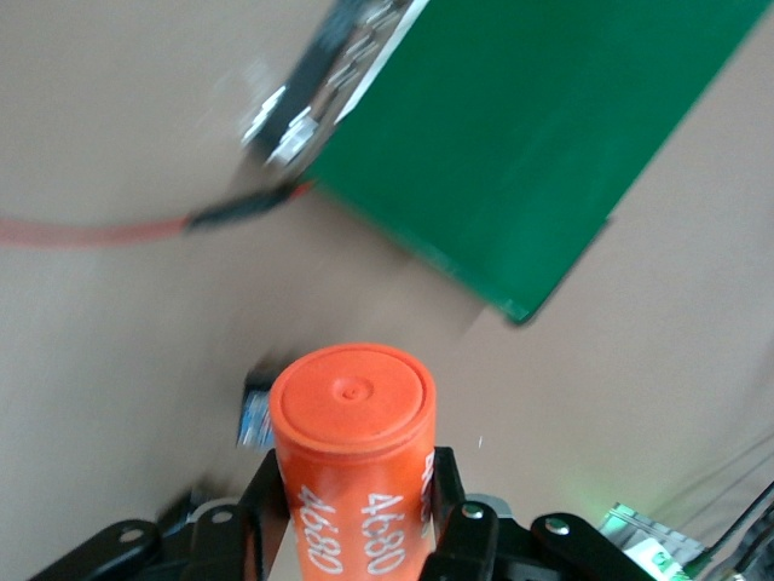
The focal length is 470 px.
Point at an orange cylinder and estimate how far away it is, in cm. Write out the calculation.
Location: (351, 406)
Opposite edges: (279, 462), (432, 462)
Apparent span = 432 − 279 = 153 px
Physical span ≈ 4.1 cm
Depth = focal length × physical span / apparent span = 470 × 4.1 / 153 = 12.6 cm
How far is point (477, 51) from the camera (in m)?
0.20
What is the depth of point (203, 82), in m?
0.24
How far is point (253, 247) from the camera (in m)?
0.27
